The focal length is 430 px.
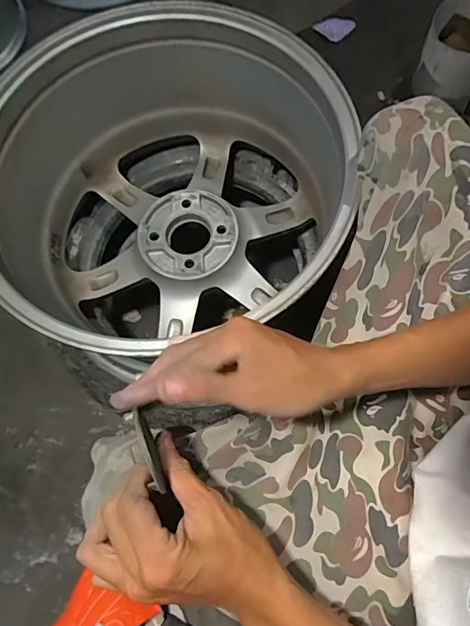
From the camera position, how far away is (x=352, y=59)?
1.04 meters

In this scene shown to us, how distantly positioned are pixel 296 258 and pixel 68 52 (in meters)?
0.45

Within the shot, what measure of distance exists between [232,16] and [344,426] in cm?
53.1

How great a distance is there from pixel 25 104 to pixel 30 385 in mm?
473

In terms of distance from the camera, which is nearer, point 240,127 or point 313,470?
point 313,470

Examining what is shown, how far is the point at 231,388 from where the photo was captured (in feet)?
0.95

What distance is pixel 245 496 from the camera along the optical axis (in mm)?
331

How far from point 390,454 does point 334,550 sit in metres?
0.11

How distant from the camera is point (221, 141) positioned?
76.2cm

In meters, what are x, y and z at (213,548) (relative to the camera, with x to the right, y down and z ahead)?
(-0.014, 0.153, 0.260)

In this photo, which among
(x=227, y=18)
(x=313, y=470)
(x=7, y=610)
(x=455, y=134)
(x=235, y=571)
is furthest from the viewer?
(x=7, y=610)

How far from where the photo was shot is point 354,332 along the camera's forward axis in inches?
17.53

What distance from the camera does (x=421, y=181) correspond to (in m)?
0.42

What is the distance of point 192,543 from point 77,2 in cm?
133.8

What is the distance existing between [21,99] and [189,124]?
238 millimetres

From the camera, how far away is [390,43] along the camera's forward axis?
1070 millimetres

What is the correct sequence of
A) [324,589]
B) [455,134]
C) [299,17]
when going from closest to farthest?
1. [324,589]
2. [455,134]
3. [299,17]

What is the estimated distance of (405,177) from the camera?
1.405 ft

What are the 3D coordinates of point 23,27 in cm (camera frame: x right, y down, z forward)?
(-51.0, -68.6, 123.8)

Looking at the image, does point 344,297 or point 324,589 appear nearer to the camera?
point 324,589

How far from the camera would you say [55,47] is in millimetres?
616

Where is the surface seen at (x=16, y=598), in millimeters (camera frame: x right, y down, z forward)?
(-364, 480, 690)

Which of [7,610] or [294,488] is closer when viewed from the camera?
[294,488]
